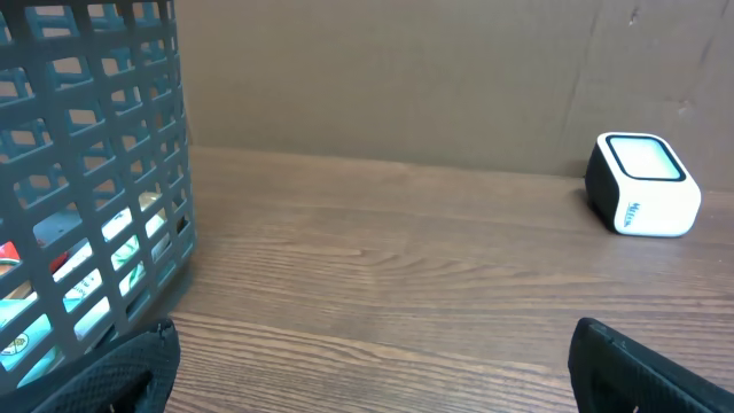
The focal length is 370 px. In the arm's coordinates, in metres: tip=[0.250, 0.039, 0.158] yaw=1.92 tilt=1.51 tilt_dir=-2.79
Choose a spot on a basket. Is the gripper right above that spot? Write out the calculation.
Basket: pixel (95, 142)
Going straight down, the gripper lands: below the image
Error right in the image ≈ -0.150 m
Error up in the image ≈ 0.127 m
Image right, in the arm's axes = (cos(yaw), sin(yaw)) = (cos(1.92), sin(1.92)) = (-0.342, 0.940)
Image up, in the arm's axes = (-sin(yaw), cos(yaw)) = (-0.940, -0.342)
Move = error right · image right + error up · image up = -0.150 · (-0.342, 0.940) + 0.127 · (-0.940, -0.342) = (-0.068, -0.184) m
Goal = tip + move = (0.250, 0.039) + (-0.068, -0.184) = (0.182, -0.145) m
Length of the move = √((-0.068)² + (-0.184)²) = 0.196 m
Lined up (within 0.02 m)? 0.196 ≥ 0.02, so no
